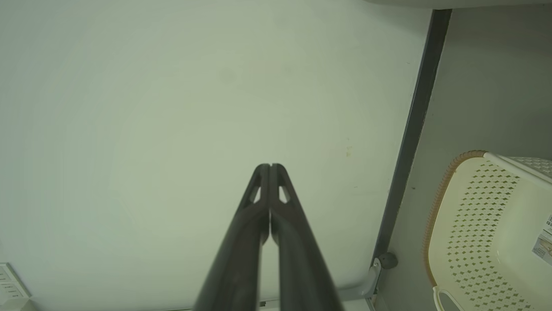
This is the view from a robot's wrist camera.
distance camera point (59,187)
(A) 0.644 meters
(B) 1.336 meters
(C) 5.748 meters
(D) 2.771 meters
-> A
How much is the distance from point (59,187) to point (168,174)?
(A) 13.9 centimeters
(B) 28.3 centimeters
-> B
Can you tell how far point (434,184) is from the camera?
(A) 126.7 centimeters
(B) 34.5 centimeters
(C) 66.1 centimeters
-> C
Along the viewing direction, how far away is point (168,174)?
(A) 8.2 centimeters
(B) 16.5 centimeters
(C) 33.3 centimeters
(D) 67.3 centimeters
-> D
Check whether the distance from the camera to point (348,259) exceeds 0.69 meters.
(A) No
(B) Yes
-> B
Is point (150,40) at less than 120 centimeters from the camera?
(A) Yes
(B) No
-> A
